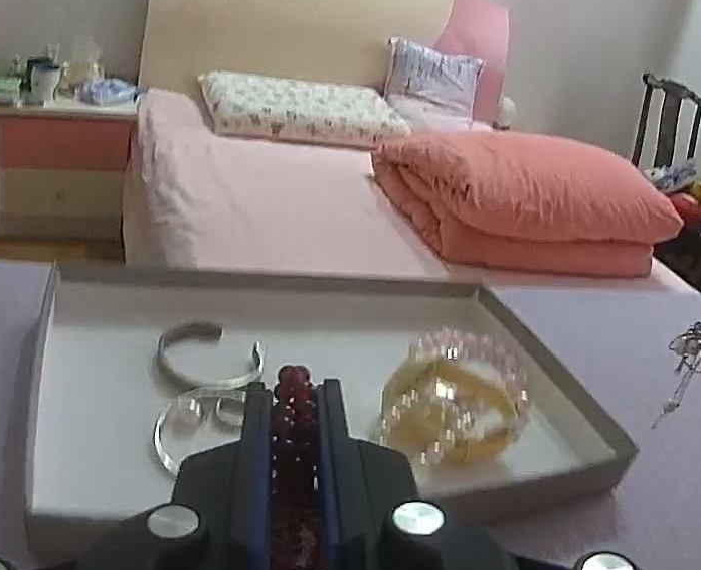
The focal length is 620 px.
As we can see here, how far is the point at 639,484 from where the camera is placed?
36.2 centimetres

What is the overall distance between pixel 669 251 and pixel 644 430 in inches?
90.70

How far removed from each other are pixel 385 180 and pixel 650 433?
1.338 m

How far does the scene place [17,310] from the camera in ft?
1.215

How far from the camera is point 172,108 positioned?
1.921 metres

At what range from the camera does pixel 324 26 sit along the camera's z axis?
7.136ft

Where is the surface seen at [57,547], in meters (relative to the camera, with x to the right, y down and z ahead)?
(-0.117, 0.110, 0.218)

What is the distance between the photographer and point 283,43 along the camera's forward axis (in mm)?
2146

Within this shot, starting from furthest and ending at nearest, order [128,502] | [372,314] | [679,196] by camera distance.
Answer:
1. [679,196]
2. [372,314]
3. [128,502]

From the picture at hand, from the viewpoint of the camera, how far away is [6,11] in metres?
1.772

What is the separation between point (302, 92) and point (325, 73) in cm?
23.6

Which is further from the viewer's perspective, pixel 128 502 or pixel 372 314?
pixel 372 314

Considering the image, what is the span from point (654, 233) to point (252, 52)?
4.907 feet

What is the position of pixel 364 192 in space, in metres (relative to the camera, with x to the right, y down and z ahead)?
(0.039, -0.244, 1.638)

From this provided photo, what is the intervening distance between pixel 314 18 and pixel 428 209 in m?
1.072

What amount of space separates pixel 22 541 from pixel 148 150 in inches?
61.73

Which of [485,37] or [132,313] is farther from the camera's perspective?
[485,37]

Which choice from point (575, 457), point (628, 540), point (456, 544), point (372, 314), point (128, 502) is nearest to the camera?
point (456, 544)

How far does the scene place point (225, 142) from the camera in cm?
174.4

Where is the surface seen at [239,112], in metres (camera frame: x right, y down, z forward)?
(-0.329, -0.519, 1.792)

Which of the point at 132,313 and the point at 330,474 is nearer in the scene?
the point at 330,474

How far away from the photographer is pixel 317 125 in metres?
1.888

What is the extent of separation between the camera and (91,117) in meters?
1.755
